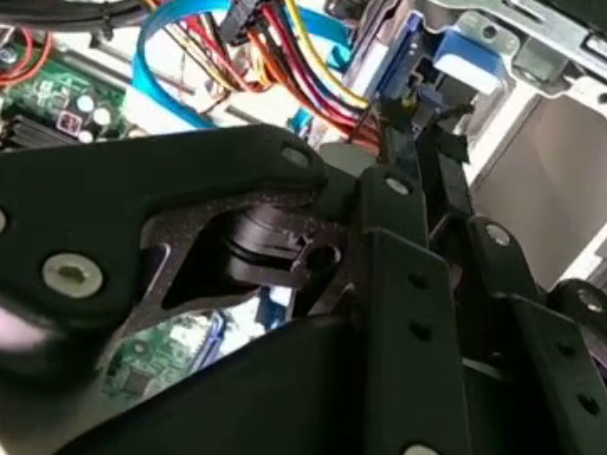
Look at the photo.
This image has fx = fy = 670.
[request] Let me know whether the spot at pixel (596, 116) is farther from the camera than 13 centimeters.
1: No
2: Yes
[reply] 2
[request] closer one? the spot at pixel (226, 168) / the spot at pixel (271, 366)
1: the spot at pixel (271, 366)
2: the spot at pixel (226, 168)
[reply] 1
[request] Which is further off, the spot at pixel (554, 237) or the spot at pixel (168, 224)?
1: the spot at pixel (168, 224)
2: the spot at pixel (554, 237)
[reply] 2
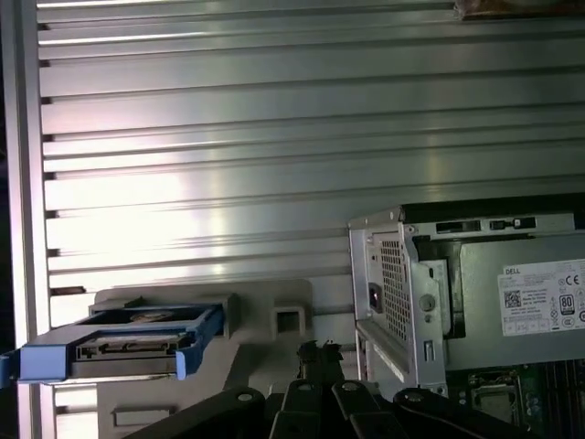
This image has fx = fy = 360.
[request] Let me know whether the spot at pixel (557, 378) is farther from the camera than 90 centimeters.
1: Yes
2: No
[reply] 2
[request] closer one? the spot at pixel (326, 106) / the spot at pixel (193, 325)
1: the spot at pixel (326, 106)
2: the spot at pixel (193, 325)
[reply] 2
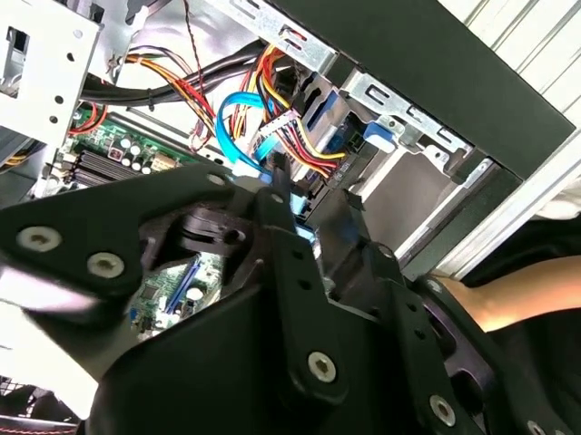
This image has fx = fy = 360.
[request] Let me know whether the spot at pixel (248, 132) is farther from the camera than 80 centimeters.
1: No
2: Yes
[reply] 1
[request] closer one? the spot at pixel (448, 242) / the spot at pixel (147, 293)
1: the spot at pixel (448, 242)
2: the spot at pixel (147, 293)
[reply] 1
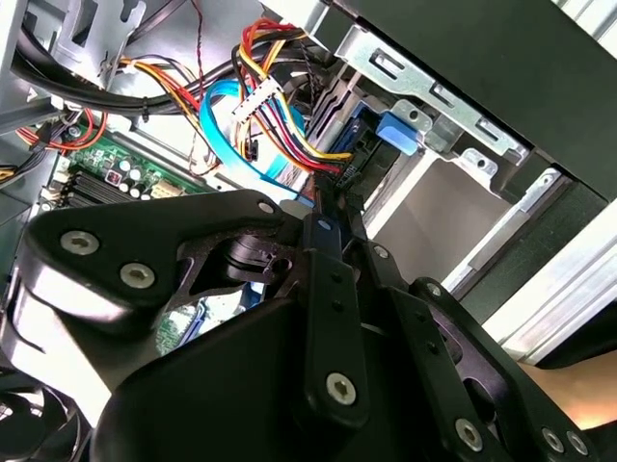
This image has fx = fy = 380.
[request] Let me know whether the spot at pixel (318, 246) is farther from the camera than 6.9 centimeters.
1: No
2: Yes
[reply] 2
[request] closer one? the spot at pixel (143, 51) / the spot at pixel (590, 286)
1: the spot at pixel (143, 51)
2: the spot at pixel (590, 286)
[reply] 1
